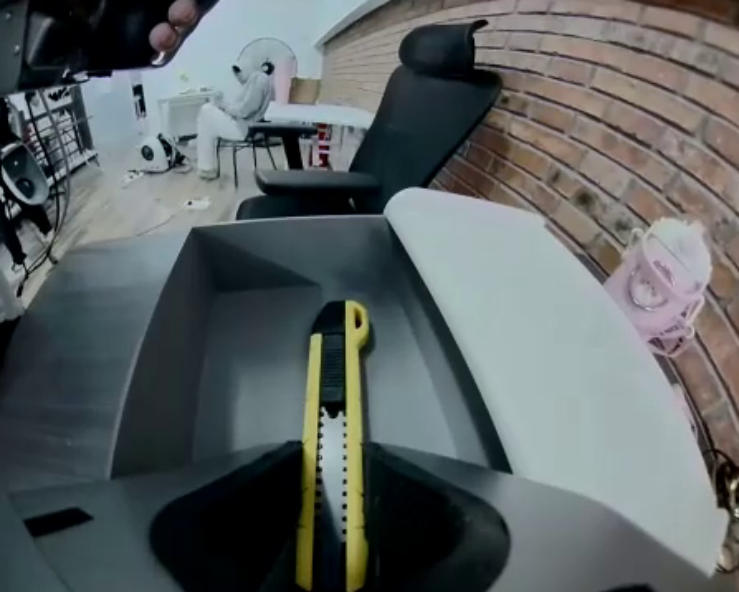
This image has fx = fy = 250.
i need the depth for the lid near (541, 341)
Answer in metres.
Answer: ~0.102 metres
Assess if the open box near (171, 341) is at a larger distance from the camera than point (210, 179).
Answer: no
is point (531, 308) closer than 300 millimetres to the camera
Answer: yes
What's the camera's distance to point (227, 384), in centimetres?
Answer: ~11.8 centimetres
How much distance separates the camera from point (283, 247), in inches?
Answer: ~6.0 inches
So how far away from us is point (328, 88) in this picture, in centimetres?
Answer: ~229.1 centimetres
